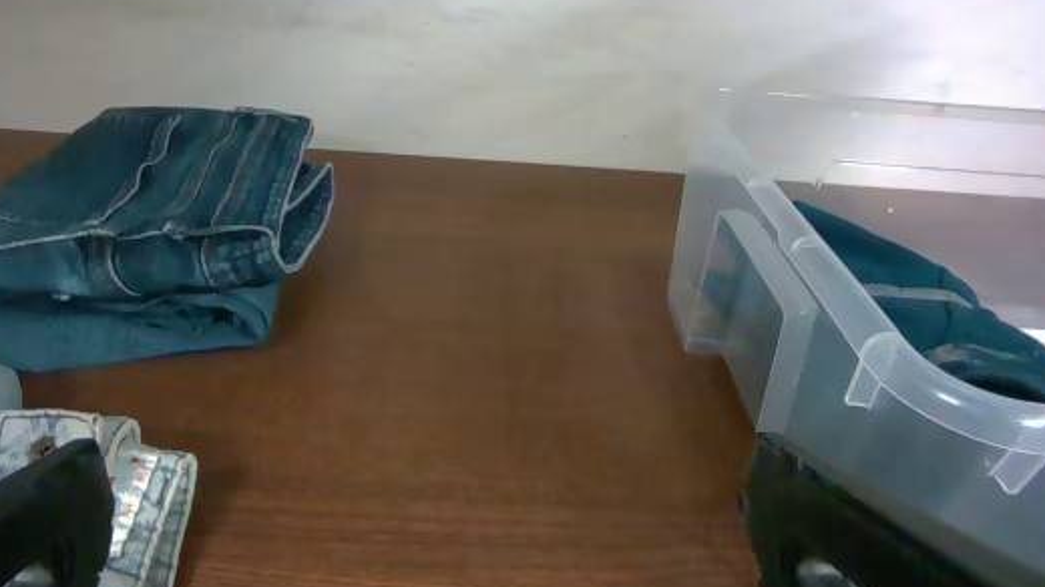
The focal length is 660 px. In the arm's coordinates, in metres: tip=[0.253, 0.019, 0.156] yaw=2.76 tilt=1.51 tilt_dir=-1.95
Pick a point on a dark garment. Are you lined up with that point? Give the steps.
Dark garment: at (955, 330)
Spot straight below the gripper: below the image
Offset right in the image ~ 0.259 m
Offset up in the image ~ 0.186 m
Image right, in the arm's axes = (cos(yaw), sin(yaw)) = (cos(2.76), sin(2.76)) = (-0.928, 0.372)
Image up, in the arm's axes = (-sin(yaw), cos(yaw)) = (-0.372, -0.928)
Move = offset right * image right + offset up * image up = 0.259 * (-0.928, 0.372) + 0.186 * (-0.372, -0.928) = (-0.310, -0.076) m
New position = tip + move = (0.253, 0.019) + (-0.310, -0.076) = (-0.057, -0.057) m
Distance to move = sqrt((-0.310)**2 + (-0.076)**2) = 0.319 m
Lined up (within 0.02 m)? 0.319 >= 0.02, so no
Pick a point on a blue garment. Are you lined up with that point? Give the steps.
Blue garment: at (123, 256)
Spot straight below the gripper: below the image
Offset right in the image ~ -0.159 m
Offset up in the image ~ 0.230 m
Image right, in the arm's axes = (cos(yaw), sin(yaw)) = (cos(2.76), sin(2.76)) = (-0.928, 0.372)
Image up, in the arm's axes = (-sin(yaw), cos(yaw)) = (-0.372, -0.928)
Move = offset right * image right + offset up * image up = -0.159 * (-0.928, 0.372) + 0.230 * (-0.372, -0.928) = (0.062, -0.273) m
New position = tip + move = (0.253, 0.019) + (0.062, -0.273) = (0.315, -0.254) m
Distance to move = sqrt(0.062**2 + (-0.273)**2) = 0.280 m
Lined up (within 0.02 m)? 0.280 >= 0.02, so no
